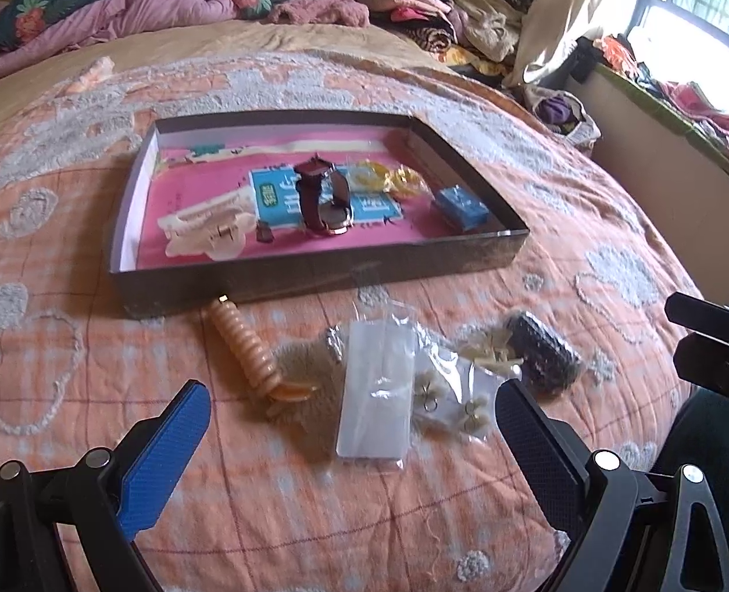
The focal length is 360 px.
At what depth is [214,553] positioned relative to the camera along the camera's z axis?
125mm

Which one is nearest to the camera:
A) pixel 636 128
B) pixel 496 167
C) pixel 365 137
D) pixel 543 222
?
pixel 543 222

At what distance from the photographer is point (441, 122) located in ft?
1.640

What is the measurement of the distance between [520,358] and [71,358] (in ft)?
0.938

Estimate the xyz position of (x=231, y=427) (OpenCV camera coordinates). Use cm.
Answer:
(-6.8, 6.8, 16.7)

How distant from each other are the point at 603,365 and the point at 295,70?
67.8 centimetres

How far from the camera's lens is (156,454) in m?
0.071

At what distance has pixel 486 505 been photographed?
0.168 m

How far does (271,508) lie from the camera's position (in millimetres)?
146

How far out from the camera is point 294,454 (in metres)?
0.167

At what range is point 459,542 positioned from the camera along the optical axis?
0.155 meters

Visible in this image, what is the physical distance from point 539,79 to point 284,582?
2.011 m

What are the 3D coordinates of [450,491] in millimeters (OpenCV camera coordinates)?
(47, 106, 170)

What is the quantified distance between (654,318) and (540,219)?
18.7 cm

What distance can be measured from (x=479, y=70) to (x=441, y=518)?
1870 mm

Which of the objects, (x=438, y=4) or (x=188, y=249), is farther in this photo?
(x=438, y=4)

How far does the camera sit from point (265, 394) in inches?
6.92

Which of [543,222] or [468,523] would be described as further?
[543,222]

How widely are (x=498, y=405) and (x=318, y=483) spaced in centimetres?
10.1

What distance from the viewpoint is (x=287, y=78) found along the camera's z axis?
1.758 ft

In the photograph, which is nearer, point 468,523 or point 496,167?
point 468,523

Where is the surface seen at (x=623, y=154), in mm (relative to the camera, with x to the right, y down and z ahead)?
(1288, -685, 1324)

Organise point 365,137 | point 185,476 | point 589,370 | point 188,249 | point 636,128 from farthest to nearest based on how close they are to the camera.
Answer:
point 636,128 → point 365,137 → point 589,370 → point 188,249 → point 185,476
